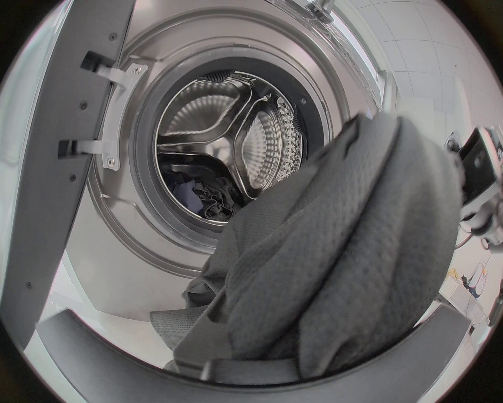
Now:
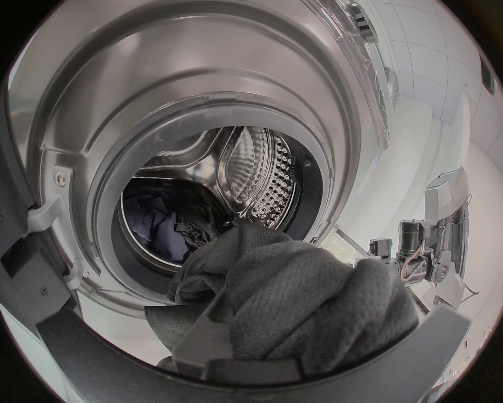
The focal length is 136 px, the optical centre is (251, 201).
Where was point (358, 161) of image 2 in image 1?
[341, 105]
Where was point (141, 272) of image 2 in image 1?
[158, 191]
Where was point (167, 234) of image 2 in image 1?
[186, 191]
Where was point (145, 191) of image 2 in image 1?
[169, 166]
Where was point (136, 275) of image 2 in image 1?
[154, 184]
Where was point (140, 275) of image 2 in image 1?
[157, 190]
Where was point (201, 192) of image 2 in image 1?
[218, 170]
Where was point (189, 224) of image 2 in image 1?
[206, 188]
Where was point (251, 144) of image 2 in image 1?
[260, 131]
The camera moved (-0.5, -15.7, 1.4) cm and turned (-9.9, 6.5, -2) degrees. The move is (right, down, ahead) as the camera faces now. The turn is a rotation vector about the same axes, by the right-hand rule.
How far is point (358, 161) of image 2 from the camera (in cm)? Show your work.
Match in image 1: (341, 105)
Lens distortion: too large to triangulate
Depth by eye ≈ 17.5 cm
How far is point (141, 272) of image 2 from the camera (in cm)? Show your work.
Match in image 1: (158, 191)
Lens distortion: too large to triangulate
Depth by eye ≈ 15.1 cm
